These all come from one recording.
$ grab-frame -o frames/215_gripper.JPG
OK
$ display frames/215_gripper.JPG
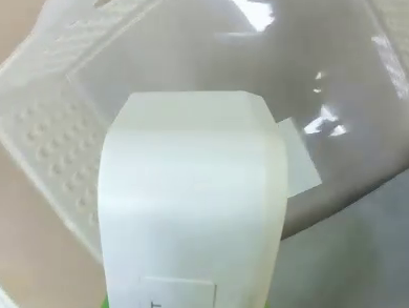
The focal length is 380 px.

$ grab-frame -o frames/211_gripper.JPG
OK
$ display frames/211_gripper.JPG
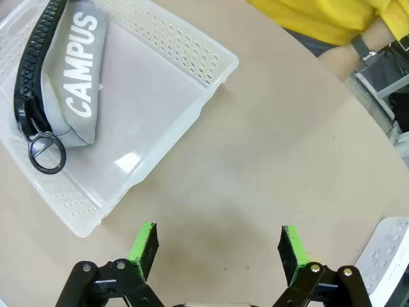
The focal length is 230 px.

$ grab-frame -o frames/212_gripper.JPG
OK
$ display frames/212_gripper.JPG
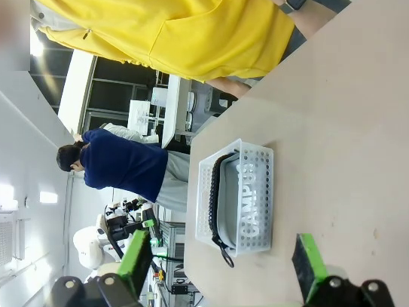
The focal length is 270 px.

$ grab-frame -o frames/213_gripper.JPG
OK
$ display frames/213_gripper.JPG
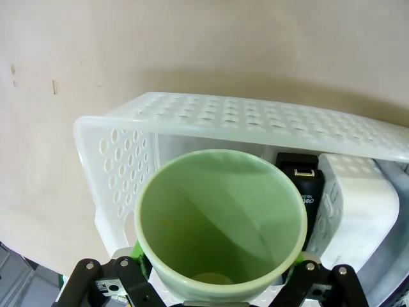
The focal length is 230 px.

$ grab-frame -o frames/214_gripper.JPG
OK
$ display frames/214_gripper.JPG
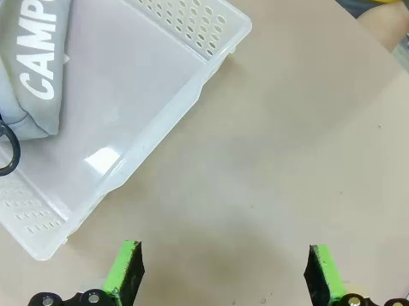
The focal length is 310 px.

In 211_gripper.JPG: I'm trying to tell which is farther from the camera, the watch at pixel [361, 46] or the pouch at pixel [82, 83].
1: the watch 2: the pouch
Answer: 1
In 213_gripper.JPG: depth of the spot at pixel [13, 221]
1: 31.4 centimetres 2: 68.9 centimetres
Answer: 1
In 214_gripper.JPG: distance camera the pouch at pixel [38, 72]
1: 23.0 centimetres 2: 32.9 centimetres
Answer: 1
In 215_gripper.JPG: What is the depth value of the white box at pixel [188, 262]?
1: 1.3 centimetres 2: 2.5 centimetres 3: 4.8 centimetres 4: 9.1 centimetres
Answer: 4
